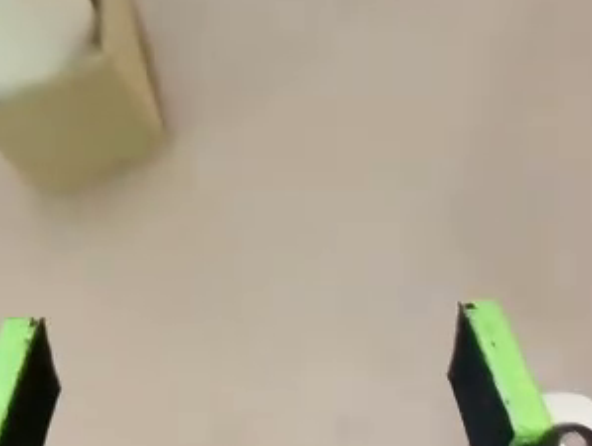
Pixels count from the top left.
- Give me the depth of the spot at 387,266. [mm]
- Around 351 mm.
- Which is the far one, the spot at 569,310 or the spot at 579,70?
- The spot at 579,70.
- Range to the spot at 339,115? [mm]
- Around 398 mm.
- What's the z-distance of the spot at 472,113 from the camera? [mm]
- Around 382 mm.
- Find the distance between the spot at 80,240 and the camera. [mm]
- Around 394 mm.
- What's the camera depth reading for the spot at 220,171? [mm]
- Around 396 mm.
